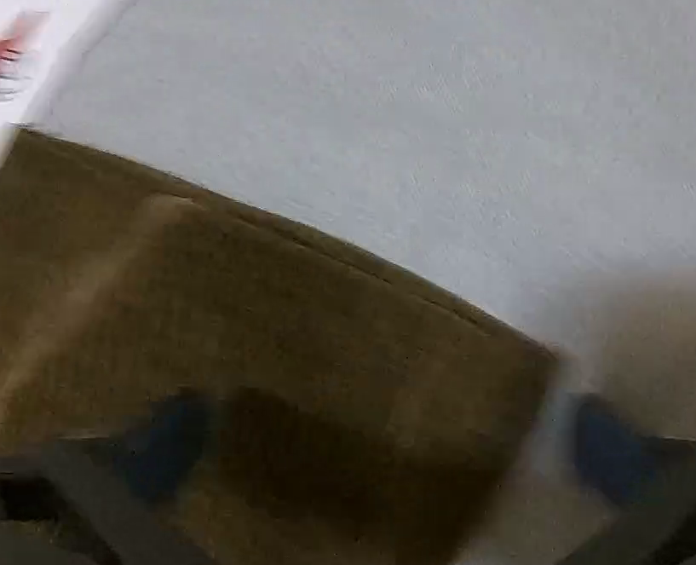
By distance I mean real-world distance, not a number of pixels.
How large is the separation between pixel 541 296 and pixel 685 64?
9.0 centimetres

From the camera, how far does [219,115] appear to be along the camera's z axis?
22.0cm

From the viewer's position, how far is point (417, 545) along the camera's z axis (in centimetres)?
14.1

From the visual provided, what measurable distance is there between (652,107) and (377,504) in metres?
0.136

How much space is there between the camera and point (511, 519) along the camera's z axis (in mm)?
143

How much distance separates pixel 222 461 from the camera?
0.495 feet

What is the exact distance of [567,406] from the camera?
0.150 metres

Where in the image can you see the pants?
[243,326]

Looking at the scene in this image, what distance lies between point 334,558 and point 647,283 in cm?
10.5

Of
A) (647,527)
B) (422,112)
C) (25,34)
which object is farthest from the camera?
(25,34)

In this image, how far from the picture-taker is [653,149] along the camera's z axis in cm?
16.4

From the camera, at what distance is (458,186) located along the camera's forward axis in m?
0.180

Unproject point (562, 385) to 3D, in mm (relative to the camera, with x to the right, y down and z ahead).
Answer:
(53, 26, 152)

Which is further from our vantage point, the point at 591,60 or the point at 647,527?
the point at 591,60

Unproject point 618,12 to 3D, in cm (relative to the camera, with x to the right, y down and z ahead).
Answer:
(8.9, -8.9, 18.4)

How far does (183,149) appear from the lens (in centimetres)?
22.0

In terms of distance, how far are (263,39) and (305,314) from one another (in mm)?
117

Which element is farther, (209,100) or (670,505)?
(209,100)
